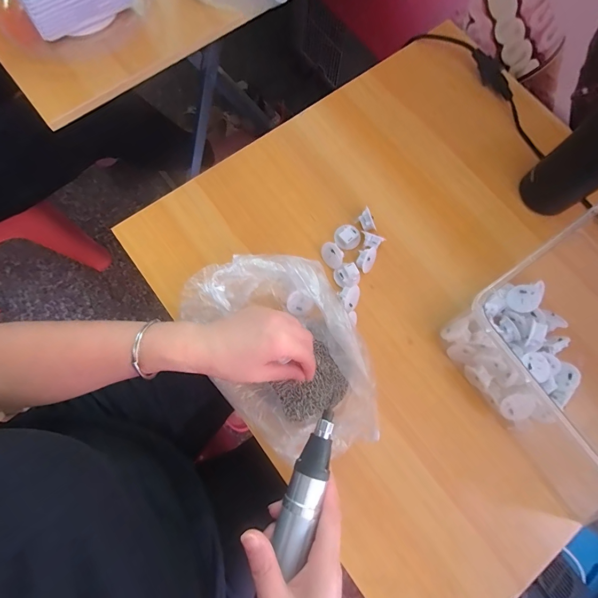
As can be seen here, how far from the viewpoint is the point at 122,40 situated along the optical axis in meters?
0.460

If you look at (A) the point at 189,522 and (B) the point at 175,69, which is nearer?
(A) the point at 189,522

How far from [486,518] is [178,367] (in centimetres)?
37.0

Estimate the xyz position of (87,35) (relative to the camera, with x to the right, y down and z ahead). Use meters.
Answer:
(-0.293, -0.365, 0.463)

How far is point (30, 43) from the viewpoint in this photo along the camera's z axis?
0.452 metres

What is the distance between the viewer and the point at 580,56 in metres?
0.475

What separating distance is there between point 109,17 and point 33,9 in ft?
0.298

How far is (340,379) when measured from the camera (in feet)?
1.210

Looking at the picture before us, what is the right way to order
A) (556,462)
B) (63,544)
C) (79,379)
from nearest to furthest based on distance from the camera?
(63,544), (79,379), (556,462)

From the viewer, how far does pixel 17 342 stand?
29.9 centimetres

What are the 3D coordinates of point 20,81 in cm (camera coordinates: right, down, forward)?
(-37.2, -29.1, 44.7)

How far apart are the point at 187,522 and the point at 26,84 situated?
576 millimetres

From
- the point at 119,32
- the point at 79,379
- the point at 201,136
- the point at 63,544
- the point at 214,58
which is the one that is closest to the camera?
the point at 63,544

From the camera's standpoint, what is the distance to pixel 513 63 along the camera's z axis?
537 mm

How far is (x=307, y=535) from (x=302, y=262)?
0.244 metres

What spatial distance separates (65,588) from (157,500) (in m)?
0.110

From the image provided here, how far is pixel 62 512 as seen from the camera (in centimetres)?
19.2

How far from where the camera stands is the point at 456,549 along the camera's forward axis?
1.188ft

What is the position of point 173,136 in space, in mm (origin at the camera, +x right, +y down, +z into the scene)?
(-302, -390, 802)

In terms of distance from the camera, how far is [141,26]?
18.12 inches

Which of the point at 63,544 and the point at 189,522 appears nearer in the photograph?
the point at 63,544

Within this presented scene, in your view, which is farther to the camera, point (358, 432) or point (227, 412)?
point (227, 412)

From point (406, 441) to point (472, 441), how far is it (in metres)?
0.076
